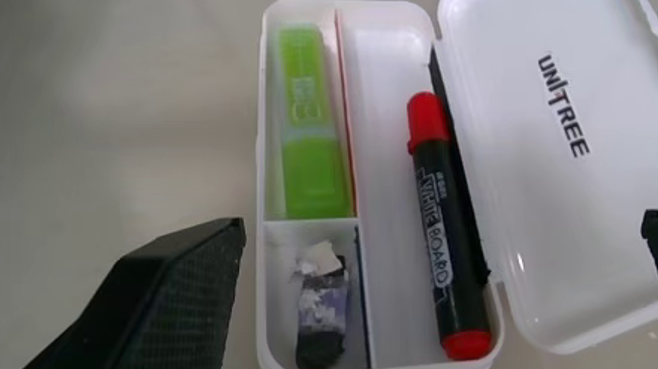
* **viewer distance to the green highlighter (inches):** 9.5
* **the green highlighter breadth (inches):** 0.9
